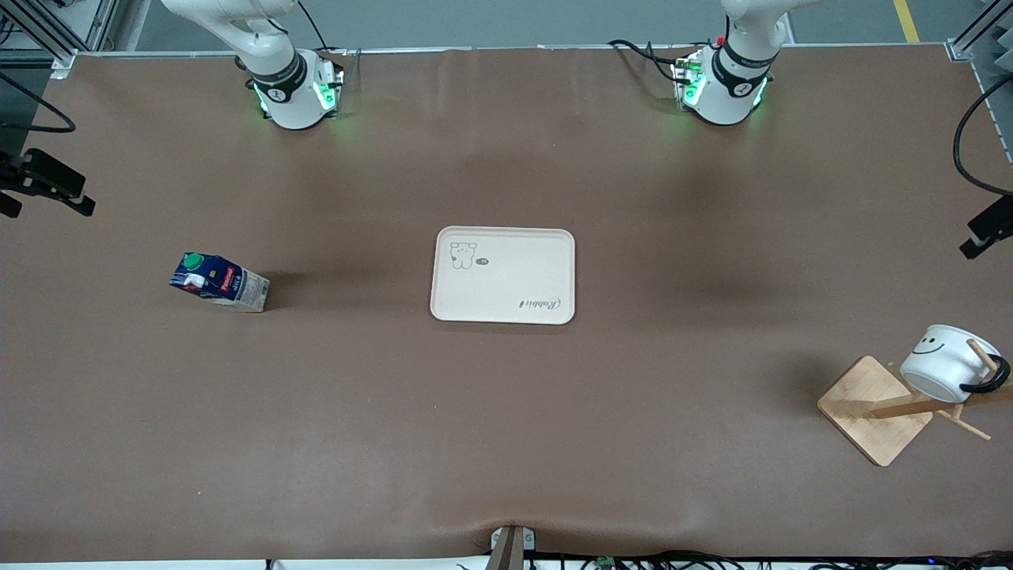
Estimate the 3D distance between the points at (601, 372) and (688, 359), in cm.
18.1
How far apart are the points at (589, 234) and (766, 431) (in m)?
0.532
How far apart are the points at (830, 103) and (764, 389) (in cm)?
75.4
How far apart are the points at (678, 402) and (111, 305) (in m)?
1.218
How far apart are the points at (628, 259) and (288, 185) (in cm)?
80.8
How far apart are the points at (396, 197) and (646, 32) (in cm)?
178.2
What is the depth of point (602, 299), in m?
1.112
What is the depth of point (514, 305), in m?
1.109
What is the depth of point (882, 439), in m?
0.989
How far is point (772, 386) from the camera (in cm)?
104.3
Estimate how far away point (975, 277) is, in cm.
112.0
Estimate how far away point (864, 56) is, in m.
1.343
